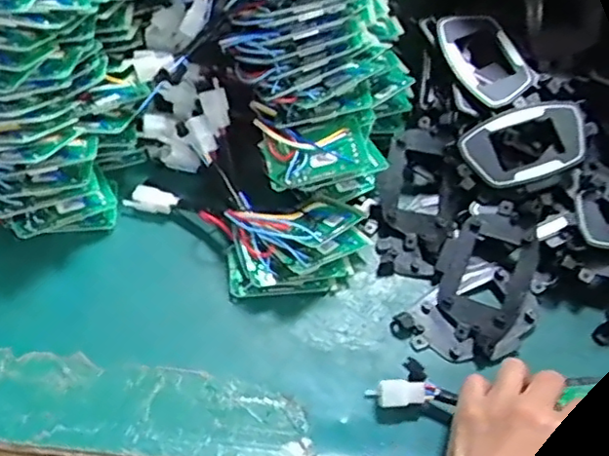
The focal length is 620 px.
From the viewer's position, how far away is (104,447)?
0.403 metres

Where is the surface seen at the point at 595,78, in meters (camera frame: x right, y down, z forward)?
(0.244, -0.125, 0.521)

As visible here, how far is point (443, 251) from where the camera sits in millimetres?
492

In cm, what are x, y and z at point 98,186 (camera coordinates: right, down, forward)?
(-16.0, -3.2, 48.2)

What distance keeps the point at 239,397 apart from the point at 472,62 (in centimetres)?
34.2

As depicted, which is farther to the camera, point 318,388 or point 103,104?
point 103,104

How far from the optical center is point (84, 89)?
48.7 cm

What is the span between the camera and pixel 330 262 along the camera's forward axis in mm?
470

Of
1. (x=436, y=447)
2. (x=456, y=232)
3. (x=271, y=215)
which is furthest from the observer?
(x=456, y=232)

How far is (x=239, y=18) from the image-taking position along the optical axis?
484 millimetres

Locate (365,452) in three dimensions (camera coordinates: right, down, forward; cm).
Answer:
(4.1, 15.0, 41.4)

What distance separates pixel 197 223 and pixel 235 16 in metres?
0.167

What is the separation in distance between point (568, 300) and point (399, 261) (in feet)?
0.439

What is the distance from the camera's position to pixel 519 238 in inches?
19.28

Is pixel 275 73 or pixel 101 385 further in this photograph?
pixel 275 73

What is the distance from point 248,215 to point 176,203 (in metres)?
0.071

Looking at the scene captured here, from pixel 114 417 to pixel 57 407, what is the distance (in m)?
0.040

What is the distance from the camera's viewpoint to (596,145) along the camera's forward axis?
0.512 m

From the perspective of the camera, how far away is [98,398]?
16.63 inches

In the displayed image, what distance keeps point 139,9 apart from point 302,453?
40.8 centimetres

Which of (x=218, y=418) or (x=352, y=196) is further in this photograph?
(x=352, y=196)

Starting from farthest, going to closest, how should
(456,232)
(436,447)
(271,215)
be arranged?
1. (456,232)
2. (271,215)
3. (436,447)

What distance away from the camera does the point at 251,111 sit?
507mm
